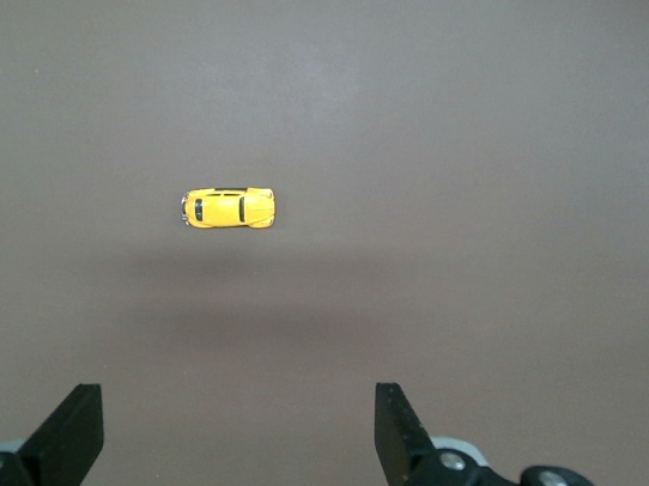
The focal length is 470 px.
From the image, the width of the yellow beetle car is estimated at 45 millimetres.
The physical length of the yellow beetle car comes to roughly 108 millimetres.
The distance between the lens and the yellow beetle car is 532 millimetres.
